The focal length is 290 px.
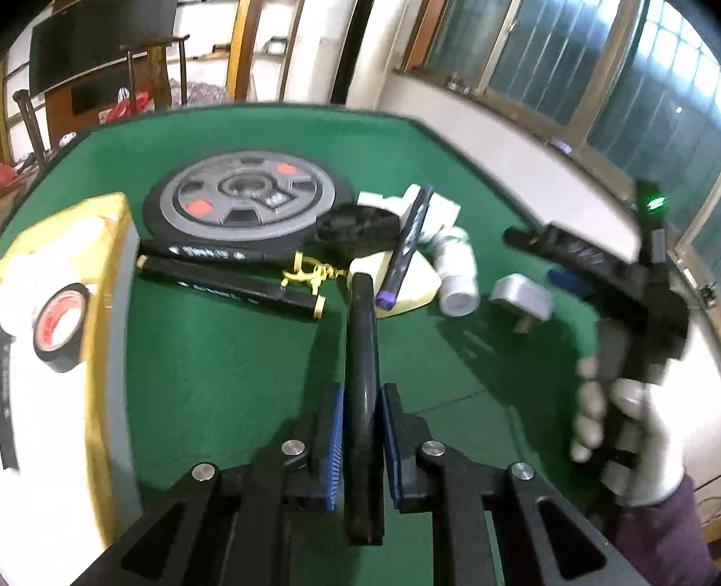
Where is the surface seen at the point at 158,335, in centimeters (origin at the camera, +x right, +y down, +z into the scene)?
(-13.2, 2.5, 15.7)

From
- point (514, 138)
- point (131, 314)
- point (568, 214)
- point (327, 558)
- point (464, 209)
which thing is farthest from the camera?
point (514, 138)

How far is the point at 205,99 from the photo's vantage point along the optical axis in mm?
1369

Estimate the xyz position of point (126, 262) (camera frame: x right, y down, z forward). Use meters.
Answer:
(-0.163, -0.025, 0.156)

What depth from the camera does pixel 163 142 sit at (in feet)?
1.158

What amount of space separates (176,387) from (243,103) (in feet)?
2.197

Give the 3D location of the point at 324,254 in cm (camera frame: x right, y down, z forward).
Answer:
(-3.0, -3.2, 24.1)

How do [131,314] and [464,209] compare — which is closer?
[131,314]

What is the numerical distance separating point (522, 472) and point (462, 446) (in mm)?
112

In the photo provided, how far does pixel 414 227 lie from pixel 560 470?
0.756 feet

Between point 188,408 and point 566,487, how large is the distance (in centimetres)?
26.9

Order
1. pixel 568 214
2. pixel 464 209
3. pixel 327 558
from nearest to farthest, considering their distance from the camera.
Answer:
pixel 327 558 < pixel 464 209 < pixel 568 214

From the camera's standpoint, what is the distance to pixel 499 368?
0.207m

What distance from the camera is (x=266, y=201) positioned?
0.278m

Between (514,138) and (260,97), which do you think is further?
(260,97)

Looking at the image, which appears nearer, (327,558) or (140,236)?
(327,558)

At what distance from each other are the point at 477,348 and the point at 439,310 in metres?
0.044

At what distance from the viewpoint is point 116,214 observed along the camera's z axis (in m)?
0.138

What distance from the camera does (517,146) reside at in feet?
3.469

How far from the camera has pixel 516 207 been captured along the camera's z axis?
1.446 ft

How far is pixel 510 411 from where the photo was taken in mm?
182

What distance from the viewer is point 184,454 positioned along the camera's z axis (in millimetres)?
117

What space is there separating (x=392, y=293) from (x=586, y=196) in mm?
1107
